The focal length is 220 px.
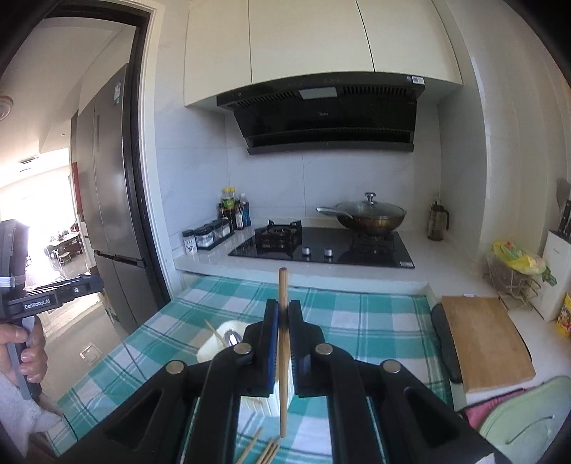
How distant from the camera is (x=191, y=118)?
91.0cm

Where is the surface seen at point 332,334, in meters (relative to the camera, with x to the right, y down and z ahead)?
(0.132, 0.227, 0.526)

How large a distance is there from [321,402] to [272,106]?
1.12 meters

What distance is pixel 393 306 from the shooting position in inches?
23.14

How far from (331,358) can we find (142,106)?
3.300 ft

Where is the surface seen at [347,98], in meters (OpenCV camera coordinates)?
(0.289, -0.654, 0.773)

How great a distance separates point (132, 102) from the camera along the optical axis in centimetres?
61.2

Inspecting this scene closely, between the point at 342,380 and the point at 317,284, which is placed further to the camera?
the point at 317,284

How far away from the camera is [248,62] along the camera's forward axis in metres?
0.68

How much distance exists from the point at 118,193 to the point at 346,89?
1.15 metres

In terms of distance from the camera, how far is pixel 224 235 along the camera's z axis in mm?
1141

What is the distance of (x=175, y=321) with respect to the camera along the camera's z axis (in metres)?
0.60

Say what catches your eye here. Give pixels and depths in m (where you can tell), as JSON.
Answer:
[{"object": "fridge", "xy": [110, 199], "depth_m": 0.892}, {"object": "wooden chopstick", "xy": [283, 357]}, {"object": "cutting board", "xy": [481, 338]}, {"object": "spoon", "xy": [232, 337]}, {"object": "basket", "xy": [513, 274]}]

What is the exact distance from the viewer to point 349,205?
88.9 cm

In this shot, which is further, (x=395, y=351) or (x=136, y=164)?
(x=136, y=164)

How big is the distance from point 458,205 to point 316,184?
76.4cm

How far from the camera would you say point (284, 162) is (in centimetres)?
118.9

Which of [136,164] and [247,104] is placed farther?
[247,104]
